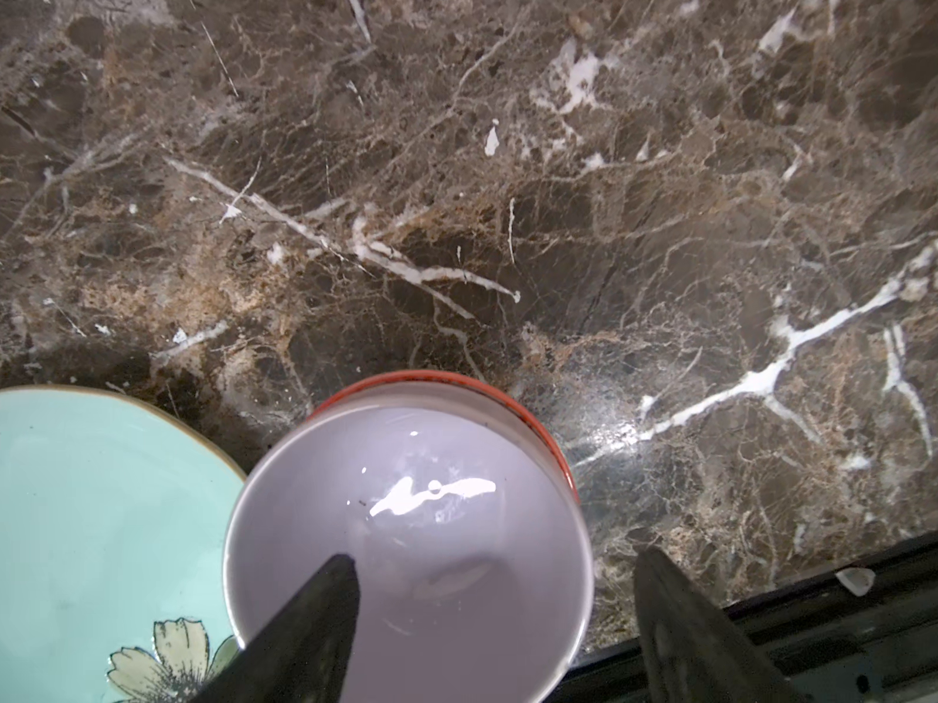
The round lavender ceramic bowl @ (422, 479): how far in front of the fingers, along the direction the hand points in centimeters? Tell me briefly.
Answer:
Something like 6.0 cm.
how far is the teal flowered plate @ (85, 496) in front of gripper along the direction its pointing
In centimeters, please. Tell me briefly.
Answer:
Looks like 8.8 cm.
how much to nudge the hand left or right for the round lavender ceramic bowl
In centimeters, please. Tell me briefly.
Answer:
Maybe 2.9 cm to the left.
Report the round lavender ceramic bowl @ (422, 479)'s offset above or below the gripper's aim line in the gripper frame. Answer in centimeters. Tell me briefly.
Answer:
It's 3.0 cm down.
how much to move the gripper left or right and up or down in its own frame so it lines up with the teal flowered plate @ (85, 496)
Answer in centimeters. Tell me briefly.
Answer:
It's 20.8 cm to the left and 6.6 cm down.
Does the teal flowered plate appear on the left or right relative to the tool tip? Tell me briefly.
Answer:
Left, no doubt.
